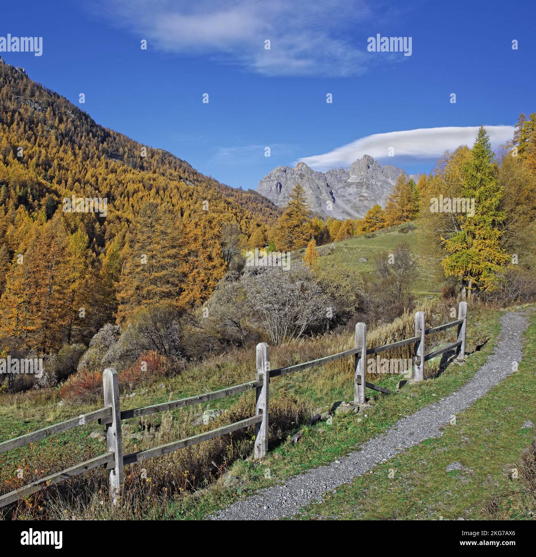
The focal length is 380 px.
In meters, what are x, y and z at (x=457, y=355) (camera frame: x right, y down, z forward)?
(5.94, 2.40, 11.81)

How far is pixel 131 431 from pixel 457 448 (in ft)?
23.1

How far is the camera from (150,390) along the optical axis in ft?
43.1

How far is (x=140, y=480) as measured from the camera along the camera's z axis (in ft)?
15.3

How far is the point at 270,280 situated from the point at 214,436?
14525 millimetres

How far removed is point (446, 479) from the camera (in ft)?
15.5

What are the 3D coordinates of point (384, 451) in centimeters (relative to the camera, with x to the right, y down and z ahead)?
(180, 266, 581)

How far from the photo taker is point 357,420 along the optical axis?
7.00 metres

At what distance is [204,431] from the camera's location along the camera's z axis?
24.2 feet

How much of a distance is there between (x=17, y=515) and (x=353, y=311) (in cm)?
1979

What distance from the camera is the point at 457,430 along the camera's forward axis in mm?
6355

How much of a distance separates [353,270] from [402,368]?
1470 cm

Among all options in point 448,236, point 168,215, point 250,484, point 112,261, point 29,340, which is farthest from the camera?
point 112,261

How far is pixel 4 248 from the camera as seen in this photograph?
51906mm

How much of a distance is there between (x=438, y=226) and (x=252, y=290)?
1551cm

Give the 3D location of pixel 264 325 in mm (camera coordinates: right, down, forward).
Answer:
(-159, 2443, 19422)

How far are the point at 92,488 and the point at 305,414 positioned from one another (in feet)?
12.6

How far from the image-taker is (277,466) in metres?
5.39

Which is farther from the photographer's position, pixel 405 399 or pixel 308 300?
pixel 308 300

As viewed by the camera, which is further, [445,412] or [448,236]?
[448,236]

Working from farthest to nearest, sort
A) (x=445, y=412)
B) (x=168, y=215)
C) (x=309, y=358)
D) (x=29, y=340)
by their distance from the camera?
(x=168, y=215), (x=29, y=340), (x=309, y=358), (x=445, y=412)
